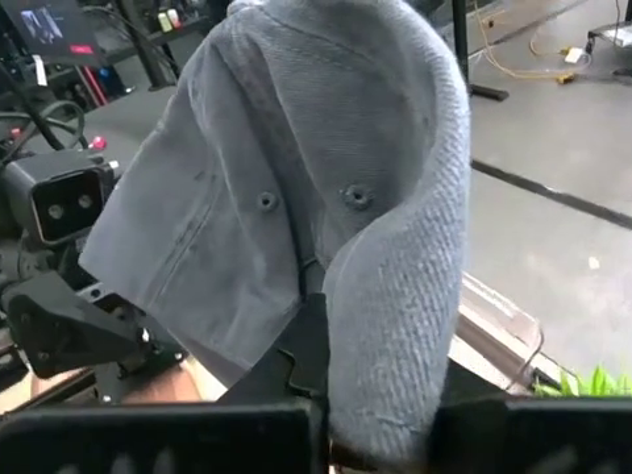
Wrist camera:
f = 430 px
Let me check the distance from the spot at pixel x=390, y=58 to the spot at pixel x=5, y=310. Give it in inches. Reply in plain English.
Straight-line distance, the spot at pixel x=390, y=58 to the spot at pixel x=5, y=310: 9.0 inches.
Camera distance of the spot at pixel x=295, y=366 in inches? Tell me briefly.
The depth of the spot at pixel x=295, y=366 is 2.6 inches.
Can you tell me which is farther away, the spot at pixel x=5, y=310 or the spot at pixel x=379, y=59? Answer in a sentence.
Given the spot at pixel x=5, y=310 and the spot at pixel x=379, y=59, the farther one from the lens is the spot at pixel x=5, y=310.
From the camera, how far is the spot at pixel x=507, y=233 in inches? Answer in a sentence.
The image puts the spot at pixel x=507, y=233 at a depth of 73.6 inches.
Farther one, the spot at pixel x=375, y=324 or the spot at pixel x=296, y=62? Answer in a sentence.
Of the spot at pixel x=375, y=324 and the spot at pixel x=296, y=62, the one with the larger depth is the spot at pixel x=296, y=62.
what's the real distance the spot at pixel x=295, y=366 to the spot at pixel x=379, y=59
Give it in inches. Answer in a sentence.
A straight line from the spot at pixel x=295, y=366 to the spot at pixel x=379, y=59 would be 3.1 inches long.
